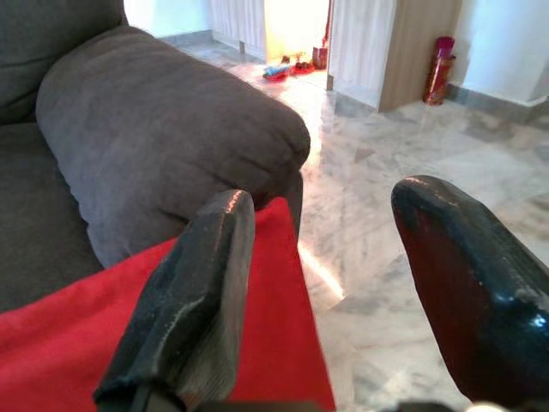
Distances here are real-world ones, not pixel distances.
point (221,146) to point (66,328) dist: 0.204 m
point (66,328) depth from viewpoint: 0.272 m
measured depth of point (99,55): 0.602 m
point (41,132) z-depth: 0.604 m
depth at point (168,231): 0.327 m
